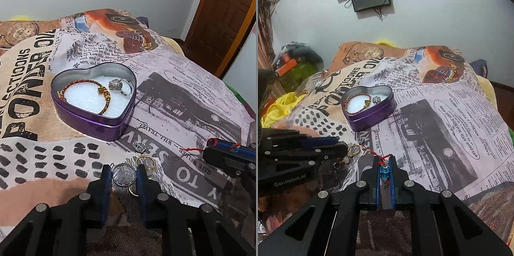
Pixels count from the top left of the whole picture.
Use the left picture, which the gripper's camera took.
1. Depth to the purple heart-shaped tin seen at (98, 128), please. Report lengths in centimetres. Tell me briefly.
Measured from the camera, the purple heart-shaped tin seen at (98, 128) is 13.5cm away.
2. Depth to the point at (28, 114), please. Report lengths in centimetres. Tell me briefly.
Measured from the camera, the point at (28, 114) is 13.6cm away.
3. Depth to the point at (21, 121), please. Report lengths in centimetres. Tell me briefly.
Measured from the camera, the point at (21, 121) is 12.5cm away.
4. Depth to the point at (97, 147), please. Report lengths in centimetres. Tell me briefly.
Measured from the camera, the point at (97, 147) is 14.0cm away.
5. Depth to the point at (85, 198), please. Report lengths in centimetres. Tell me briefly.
Measured from the camera, the point at (85, 198) is 7.4cm away.
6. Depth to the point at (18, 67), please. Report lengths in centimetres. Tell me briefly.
Measured from the camera, the point at (18, 67) is 17.7cm away.
